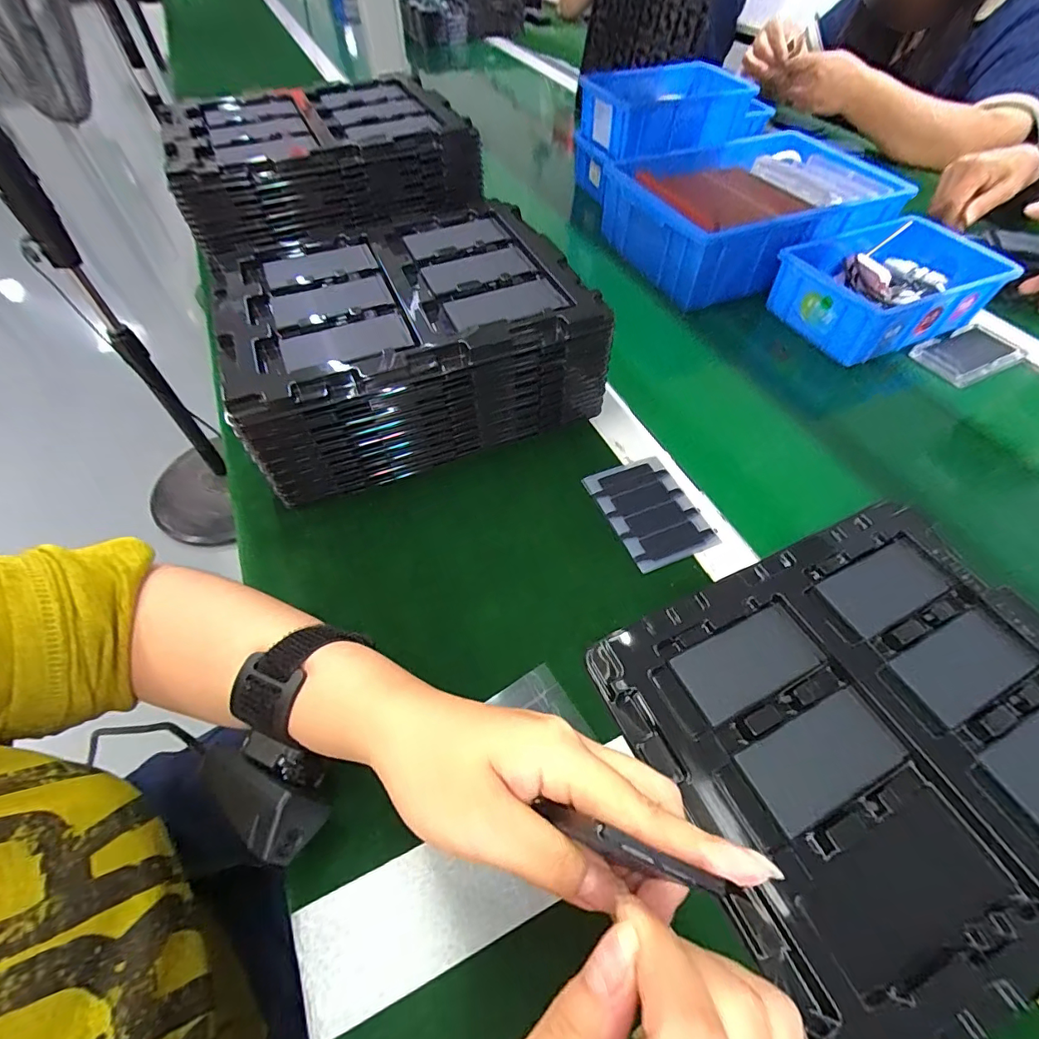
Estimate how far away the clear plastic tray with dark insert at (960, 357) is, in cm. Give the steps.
Endpoints: (909, 354), (1024, 360)
Real span ≈ 11.7 cm
Span in pixels = √((1024 - 909)² + (360 - 354)²) = 115 px
Focal length ≈ 490 px
Distance = focal length × real span / span in pixels = 490 × 11.7 / 115 = 49.9 cm
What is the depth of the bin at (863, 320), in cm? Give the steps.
Endpoints: (782, 322), (1013, 260)
Real span ≈ 25.2 cm
Span in pixels = √((1013 - 782)² + (322 - 260)²) = 239 px
Distance = focal length × real span / span in pixels = 490 × 25.2 / 239 = 51.7 cm
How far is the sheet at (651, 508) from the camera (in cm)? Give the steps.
Endpoints: (618, 466), (680, 560)
Real span ≈ 8.7 cm
Span in pixels = √((680 - 618)² + (560 - 466)²) = 113 px
Distance = focal length × real span / span in pixels = 490 × 8.7 / 113 = 37.7 cm
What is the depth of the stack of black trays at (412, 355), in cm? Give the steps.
Endpoints: (223, 413), (612, 310)
Real span ≈ 34.6 cm
Span in pixels = √((612 - 223)² + (413 - 310)²) = 402 px
Distance = focal length × real span / span in pixels = 490 × 34.6 / 402 = 42.2 cm
